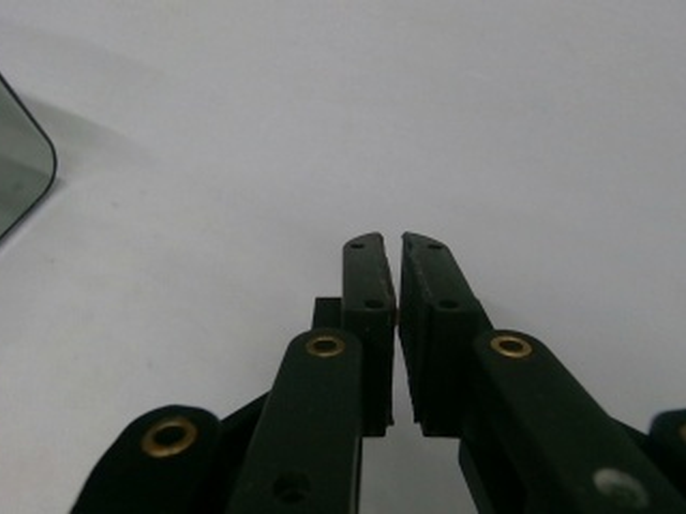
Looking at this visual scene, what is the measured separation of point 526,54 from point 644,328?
0.407 feet

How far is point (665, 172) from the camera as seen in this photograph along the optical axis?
158 mm

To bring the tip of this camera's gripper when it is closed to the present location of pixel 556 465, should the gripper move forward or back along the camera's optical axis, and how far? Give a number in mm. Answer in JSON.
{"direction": "back", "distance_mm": 65}

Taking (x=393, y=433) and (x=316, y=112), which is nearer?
(x=393, y=433)

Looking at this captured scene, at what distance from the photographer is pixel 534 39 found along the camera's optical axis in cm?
19.9

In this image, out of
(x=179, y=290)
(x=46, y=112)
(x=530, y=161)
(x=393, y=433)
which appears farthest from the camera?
(x=46, y=112)

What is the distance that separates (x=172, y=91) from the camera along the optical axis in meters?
0.192

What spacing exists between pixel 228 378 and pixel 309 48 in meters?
0.145

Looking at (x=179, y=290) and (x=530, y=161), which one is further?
(x=530, y=161)

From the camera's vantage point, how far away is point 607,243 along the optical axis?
0.144 m

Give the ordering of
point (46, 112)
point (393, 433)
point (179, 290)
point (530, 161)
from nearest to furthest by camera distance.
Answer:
point (393, 433) < point (179, 290) < point (530, 161) < point (46, 112)

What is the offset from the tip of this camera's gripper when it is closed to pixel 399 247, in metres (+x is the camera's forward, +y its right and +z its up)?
(0.035, 0.007, 0.010)

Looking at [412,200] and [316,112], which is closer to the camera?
[412,200]

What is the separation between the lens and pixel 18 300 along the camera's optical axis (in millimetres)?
143

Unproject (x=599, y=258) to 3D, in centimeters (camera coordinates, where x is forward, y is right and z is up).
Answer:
(14.2, 7.9, 0.0)

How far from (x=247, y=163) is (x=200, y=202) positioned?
2.2cm

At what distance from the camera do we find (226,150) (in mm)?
172

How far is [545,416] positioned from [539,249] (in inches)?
3.92

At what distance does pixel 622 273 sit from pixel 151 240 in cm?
14.8

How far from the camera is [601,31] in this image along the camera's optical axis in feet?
0.655

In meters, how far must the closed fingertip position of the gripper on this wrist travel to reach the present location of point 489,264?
0.046

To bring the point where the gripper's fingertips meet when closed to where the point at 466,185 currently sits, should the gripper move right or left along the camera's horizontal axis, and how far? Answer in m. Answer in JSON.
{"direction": "right", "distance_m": 0.031}

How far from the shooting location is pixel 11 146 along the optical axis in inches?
5.81

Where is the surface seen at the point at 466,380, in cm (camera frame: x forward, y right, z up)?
(7.3, 1.9, -1.9)

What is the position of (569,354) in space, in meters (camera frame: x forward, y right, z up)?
(0.126, 0.062, -0.027)

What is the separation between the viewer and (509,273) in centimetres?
14.0

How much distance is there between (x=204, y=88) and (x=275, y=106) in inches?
1.27
